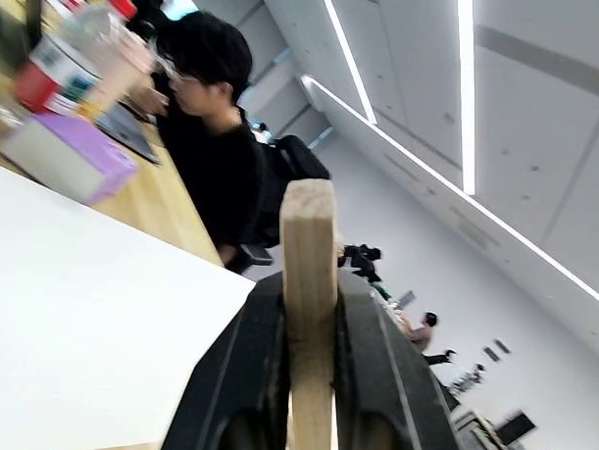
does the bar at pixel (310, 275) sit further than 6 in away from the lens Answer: No
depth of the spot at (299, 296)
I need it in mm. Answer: 70 mm
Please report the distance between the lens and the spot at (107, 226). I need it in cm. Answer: 39.0 cm
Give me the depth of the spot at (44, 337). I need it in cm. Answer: 22.9 cm
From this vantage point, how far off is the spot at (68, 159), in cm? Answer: 37.6 cm
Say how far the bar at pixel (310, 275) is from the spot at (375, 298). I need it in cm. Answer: 1.8 cm
